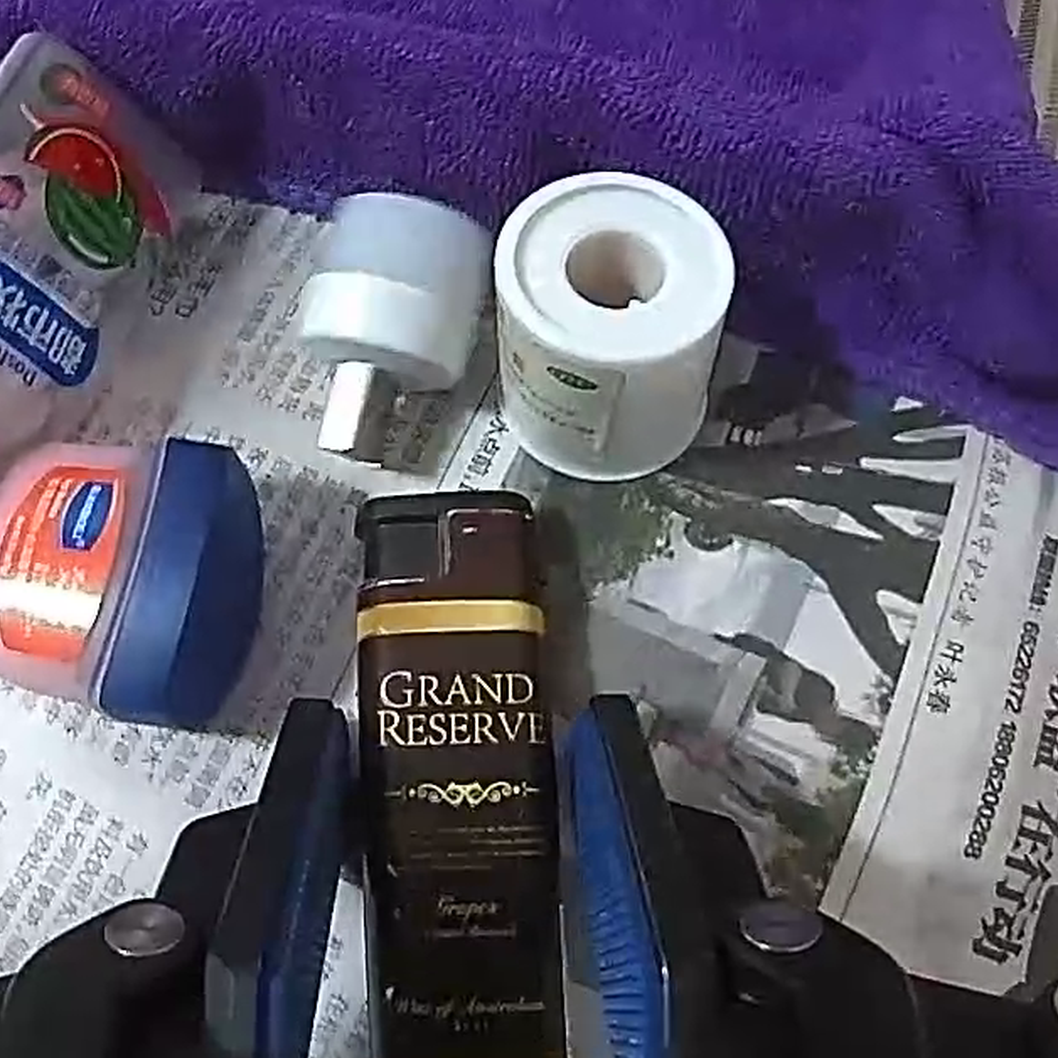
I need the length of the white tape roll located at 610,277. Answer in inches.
1.6
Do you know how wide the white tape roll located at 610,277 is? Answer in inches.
1.0
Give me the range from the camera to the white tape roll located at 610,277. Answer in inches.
4.9
